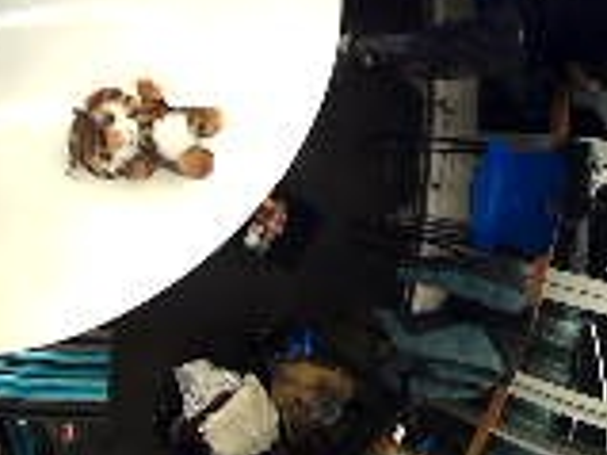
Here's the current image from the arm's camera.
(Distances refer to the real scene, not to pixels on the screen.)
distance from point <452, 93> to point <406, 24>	2 feet
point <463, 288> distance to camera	4 feet
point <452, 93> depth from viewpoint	7 feet
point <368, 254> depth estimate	6 feet
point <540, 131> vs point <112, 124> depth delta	5 feet
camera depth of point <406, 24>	6 feet
